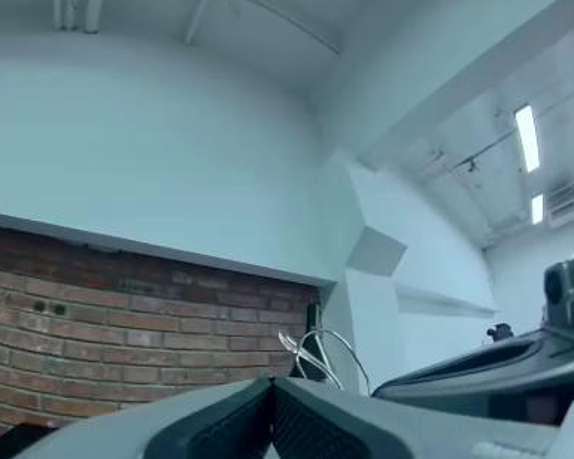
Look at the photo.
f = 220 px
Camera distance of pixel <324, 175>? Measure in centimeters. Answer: 131.8 cm
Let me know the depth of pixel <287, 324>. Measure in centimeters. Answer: 92.6 cm
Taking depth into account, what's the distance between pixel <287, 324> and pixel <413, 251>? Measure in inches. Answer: 55.8 in
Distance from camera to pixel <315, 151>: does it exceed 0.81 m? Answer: yep
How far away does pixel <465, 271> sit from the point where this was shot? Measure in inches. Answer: 109.0 in
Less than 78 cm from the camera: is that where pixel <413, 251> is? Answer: nope
